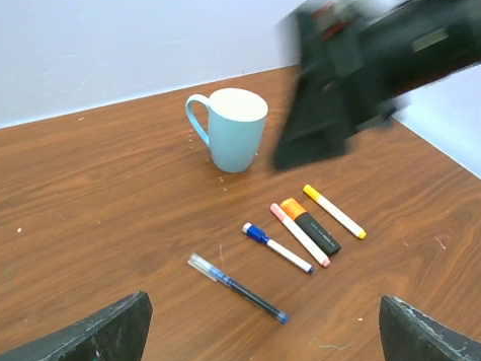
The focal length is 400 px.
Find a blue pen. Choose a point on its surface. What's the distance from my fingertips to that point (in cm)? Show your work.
Where the fingertips would meet: at (263, 304), depth ≈ 14.8 cm
Blue pen: at (195, 261), depth ≈ 48.9 cm
Ahead = object depth - fingertip depth = 48.9 - 14.8 = 34.1 cm
Right of the fingertips ≈ -10.2 cm
Down from the fingertips ≈ 0.2 cm
Total distance = √(ahead² + right² + down²) = √(34.1² + (-10.2)² + 0.2²) = 35.6 cm
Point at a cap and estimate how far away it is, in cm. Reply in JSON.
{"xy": [291, 206], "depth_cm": 57.1}
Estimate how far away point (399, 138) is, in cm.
79.1
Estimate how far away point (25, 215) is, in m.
0.486
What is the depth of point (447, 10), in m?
0.249
